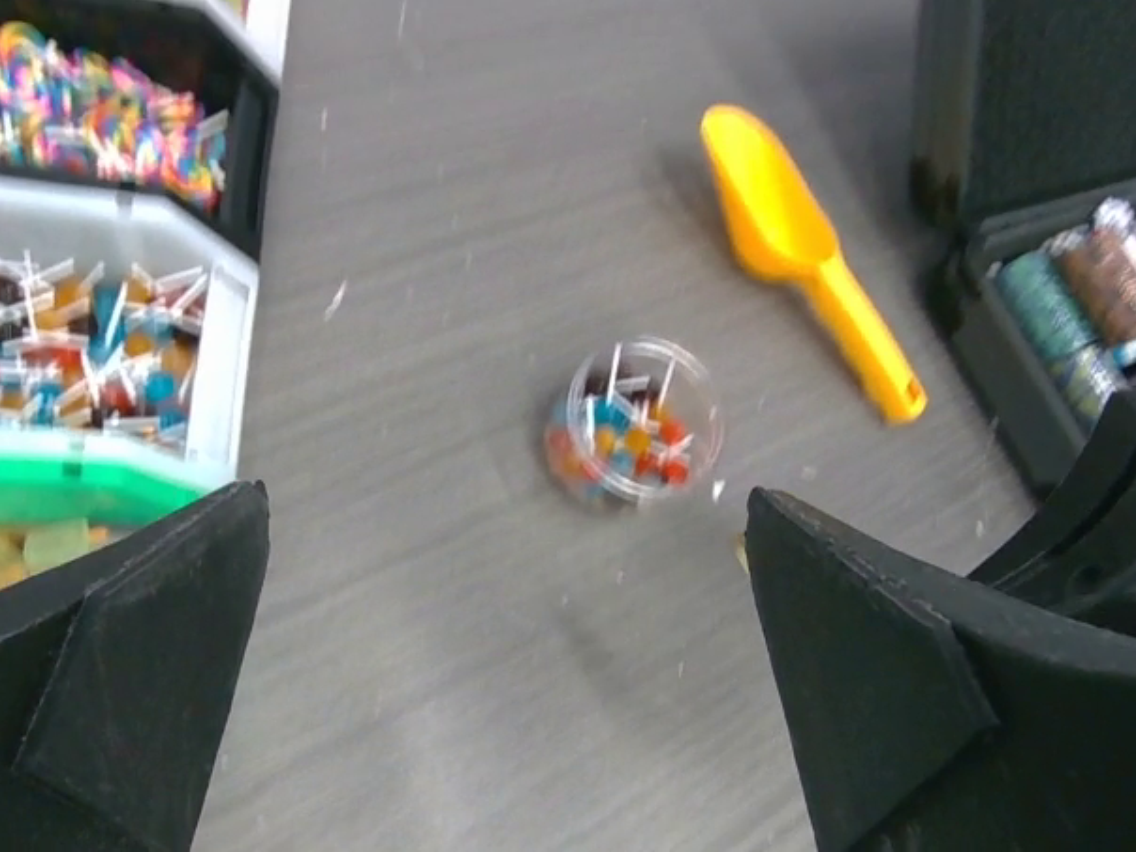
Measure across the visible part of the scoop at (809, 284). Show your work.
Actual size ≈ 22.8 cm
Edges: (707, 113), (892, 422)
Apparent size = sqrt((892 - 707)^2 + (422 - 113)^2) = 360 px
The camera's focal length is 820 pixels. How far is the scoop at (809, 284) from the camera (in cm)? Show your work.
Depth = focal length * actual size / apparent size = 820 * 22.8 / 360 = 51.9 cm
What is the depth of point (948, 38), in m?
0.495
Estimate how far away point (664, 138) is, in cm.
56.3
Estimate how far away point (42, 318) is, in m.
0.377
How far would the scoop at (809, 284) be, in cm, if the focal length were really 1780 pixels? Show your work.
Depth = focal length * actual size / apparent size = 1780 * 22.8 / 360 = 112.7 cm
